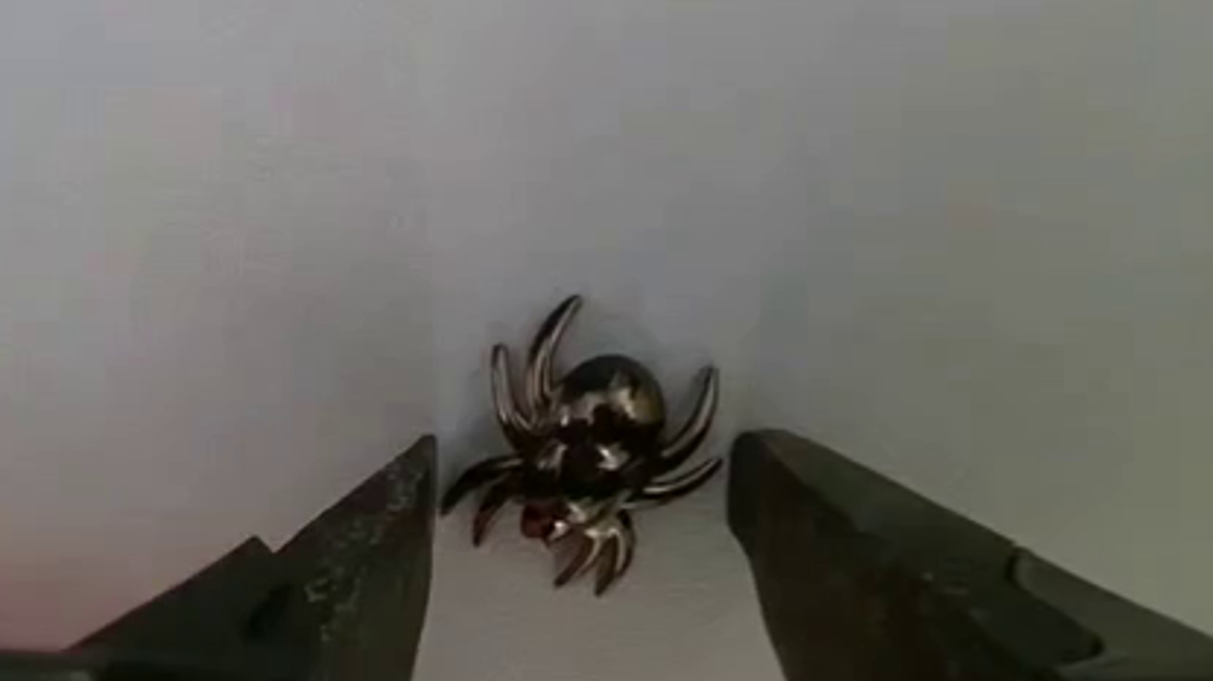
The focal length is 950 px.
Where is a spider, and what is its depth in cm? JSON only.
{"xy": [591, 460], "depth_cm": 10.8}
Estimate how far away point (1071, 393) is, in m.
0.11
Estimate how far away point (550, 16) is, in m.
0.10
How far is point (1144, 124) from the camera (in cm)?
10.0
